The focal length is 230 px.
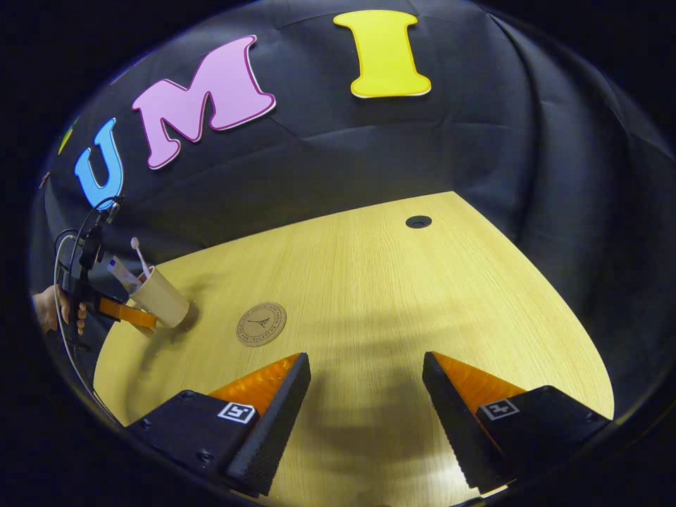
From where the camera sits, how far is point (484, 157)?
0.409m

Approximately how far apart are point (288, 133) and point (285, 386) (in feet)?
1.581

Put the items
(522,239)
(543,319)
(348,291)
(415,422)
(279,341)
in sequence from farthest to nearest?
(522,239) → (348,291) → (279,341) → (543,319) → (415,422)

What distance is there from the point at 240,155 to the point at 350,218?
31.5cm

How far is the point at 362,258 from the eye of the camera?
1.273ft

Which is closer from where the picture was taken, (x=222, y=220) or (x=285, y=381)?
(x=285, y=381)

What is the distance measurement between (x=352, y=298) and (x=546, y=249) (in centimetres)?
48.6

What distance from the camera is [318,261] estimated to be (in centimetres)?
42.0

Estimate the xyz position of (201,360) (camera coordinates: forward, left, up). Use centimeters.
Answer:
(27.2, 22.0, -18.8)

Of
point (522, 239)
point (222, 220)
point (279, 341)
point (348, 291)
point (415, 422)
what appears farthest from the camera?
point (222, 220)

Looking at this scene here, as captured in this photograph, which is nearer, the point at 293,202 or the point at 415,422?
the point at 415,422

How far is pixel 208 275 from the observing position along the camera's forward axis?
50.5cm

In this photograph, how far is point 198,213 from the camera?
0.545 metres

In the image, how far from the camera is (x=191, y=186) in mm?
470

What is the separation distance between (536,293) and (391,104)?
45.4 centimetres

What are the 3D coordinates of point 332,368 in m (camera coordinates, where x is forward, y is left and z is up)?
(0.222, 0.009, -0.144)

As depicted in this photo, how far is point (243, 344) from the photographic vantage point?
0.288 metres

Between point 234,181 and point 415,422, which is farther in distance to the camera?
point 234,181

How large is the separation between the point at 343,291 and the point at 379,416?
20.4 centimetres

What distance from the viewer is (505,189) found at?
42.8cm

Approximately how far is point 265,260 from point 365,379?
14.46 inches

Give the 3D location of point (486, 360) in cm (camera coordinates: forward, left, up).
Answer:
(16.7, -14.6, -12.1)

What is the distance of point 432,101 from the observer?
1.108 ft
